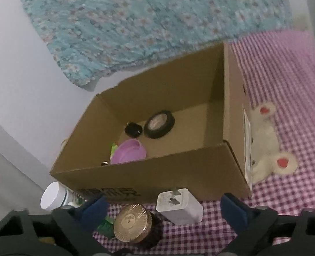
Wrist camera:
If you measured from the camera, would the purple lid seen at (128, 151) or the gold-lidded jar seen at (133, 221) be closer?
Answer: the gold-lidded jar
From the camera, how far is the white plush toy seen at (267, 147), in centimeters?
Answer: 27.3 centimeters
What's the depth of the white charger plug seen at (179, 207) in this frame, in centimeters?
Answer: 23.4 centimeters
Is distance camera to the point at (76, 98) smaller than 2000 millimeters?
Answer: yes
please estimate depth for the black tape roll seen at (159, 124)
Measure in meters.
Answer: 0.440 meters
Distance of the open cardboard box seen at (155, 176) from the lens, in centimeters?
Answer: 24.4 centimeters
